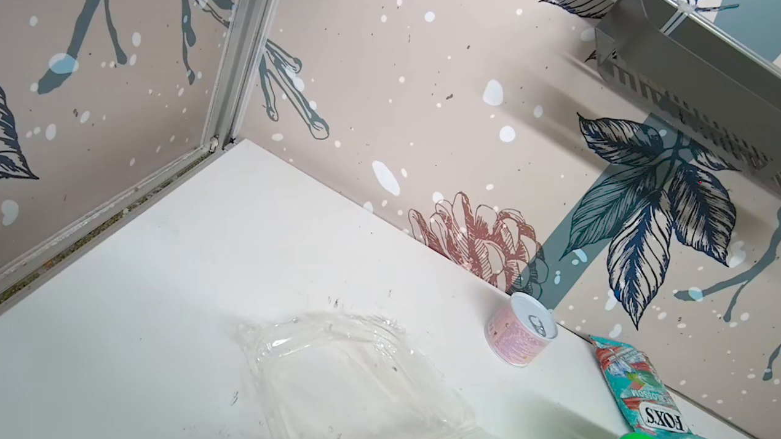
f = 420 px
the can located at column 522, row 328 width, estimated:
9.1 centimeters.
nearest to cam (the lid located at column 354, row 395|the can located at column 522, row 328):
The lid.
